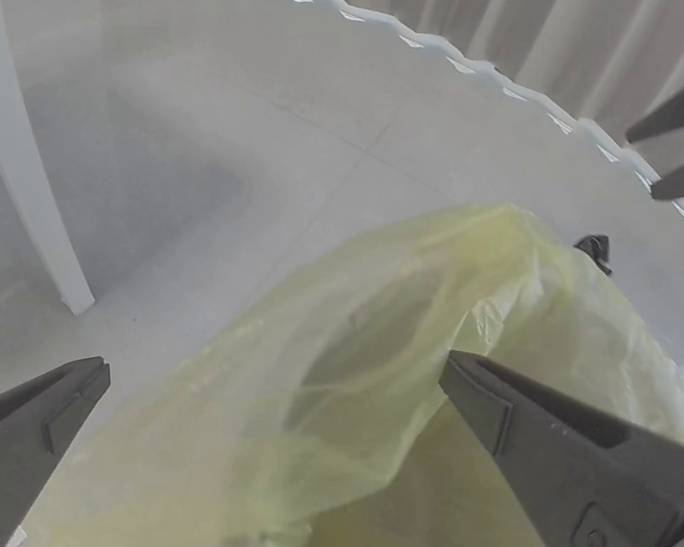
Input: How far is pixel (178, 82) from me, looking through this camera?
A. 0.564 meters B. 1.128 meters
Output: A
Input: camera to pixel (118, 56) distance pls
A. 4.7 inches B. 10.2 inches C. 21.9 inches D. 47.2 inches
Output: C
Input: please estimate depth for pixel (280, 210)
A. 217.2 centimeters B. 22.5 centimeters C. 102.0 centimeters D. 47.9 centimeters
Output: D
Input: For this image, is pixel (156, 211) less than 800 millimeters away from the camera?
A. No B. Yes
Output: B
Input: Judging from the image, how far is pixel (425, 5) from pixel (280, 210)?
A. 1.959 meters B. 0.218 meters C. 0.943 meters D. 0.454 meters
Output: C
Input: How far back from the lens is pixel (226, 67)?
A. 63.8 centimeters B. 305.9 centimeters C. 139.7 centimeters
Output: A
